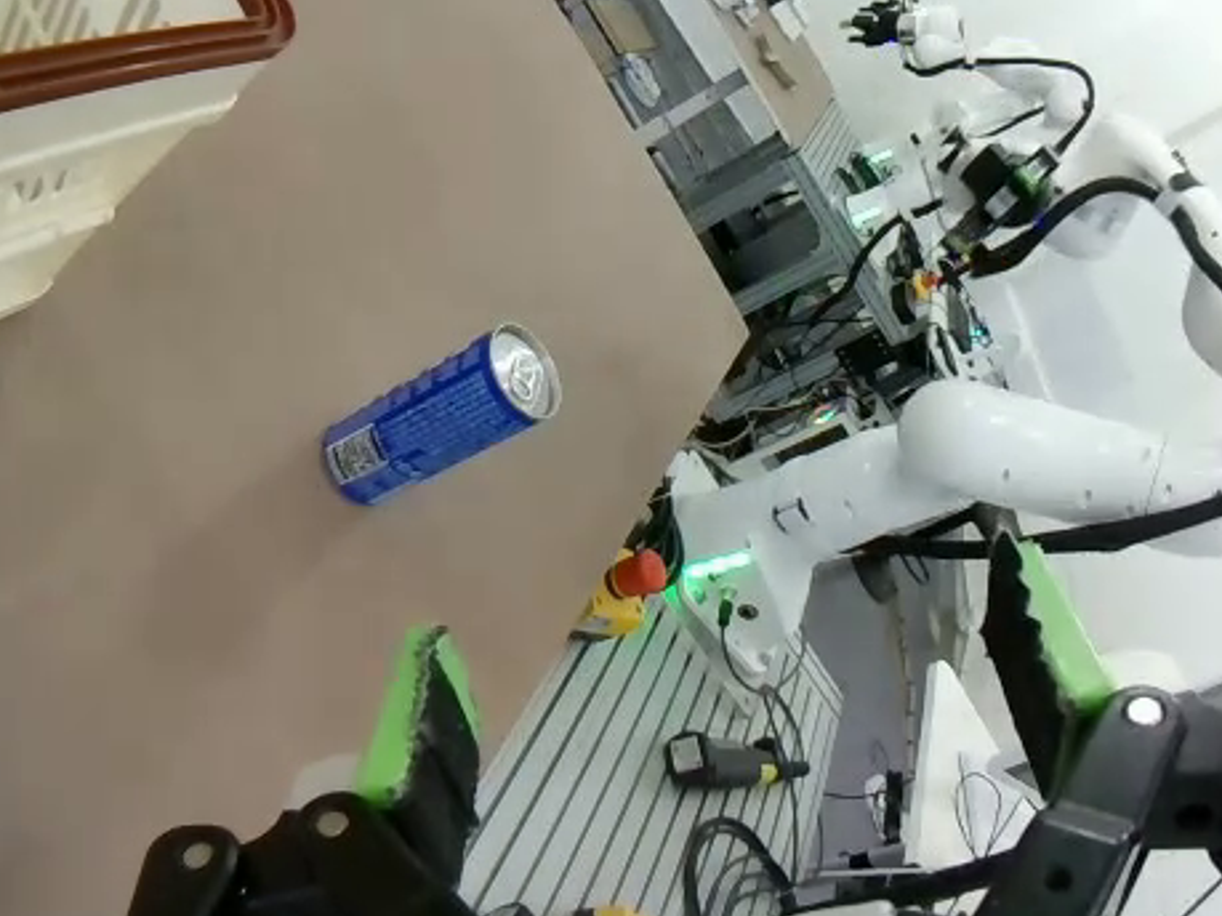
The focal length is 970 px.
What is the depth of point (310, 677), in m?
0.434
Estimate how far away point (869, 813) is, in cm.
113.0
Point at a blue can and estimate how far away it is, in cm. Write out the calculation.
Location: (445, 416)
Edges: (415, 377), (464, 459)
Span in the image = √((464 − 415)² + (459 − 377)²) = 96 px
True span ≈ 4.9 cm
Depth = focal length × true span ÷ span in the image = 970 × 4.9 ÷ 96 = 49.5 cm
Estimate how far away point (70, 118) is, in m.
0.234
